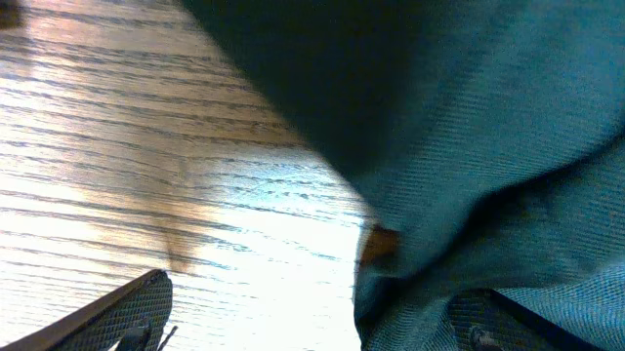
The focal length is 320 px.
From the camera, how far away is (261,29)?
0.071m

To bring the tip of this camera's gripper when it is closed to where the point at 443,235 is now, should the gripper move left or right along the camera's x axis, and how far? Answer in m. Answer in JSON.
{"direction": "right", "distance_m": 0.037}

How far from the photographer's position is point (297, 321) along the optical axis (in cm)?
10.9

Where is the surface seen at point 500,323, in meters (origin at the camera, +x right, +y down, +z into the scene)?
(0.043, 0.034, 0.072)

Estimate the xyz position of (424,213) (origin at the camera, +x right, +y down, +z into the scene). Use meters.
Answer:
(0.030, 0.010, 0.086)

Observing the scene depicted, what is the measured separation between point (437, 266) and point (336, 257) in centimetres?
3.0

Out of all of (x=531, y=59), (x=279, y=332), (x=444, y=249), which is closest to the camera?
(x=531, y=59)

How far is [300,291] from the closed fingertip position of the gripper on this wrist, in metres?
0.010

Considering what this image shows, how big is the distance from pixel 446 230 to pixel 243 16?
75mm

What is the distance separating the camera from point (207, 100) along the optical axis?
7.9cm

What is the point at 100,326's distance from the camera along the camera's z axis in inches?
2.56

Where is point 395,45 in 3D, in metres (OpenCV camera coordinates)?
(0.018, -0.029, 0.071)

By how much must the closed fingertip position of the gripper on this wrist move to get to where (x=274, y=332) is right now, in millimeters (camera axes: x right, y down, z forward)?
(-13, 22, 17)

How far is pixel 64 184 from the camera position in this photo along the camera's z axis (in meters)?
0.092

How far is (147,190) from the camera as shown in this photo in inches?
3.60

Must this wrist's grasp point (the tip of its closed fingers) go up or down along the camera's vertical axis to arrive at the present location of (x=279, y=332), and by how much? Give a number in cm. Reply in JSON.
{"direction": "down", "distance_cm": 2.2}

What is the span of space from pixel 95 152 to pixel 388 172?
0.081 meters

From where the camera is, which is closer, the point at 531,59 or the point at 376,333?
the point at 531,59

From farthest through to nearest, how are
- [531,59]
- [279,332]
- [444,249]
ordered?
[279,332]
[444,249]
[531,59]

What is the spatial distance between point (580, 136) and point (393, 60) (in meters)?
0.048

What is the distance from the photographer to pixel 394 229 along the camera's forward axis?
91 mm

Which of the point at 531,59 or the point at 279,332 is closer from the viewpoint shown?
the point at 531,59

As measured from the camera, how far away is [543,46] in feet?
0.225

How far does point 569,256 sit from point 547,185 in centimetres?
1.9

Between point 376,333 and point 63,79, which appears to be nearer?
point 63,79

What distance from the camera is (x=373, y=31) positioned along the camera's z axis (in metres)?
0.070
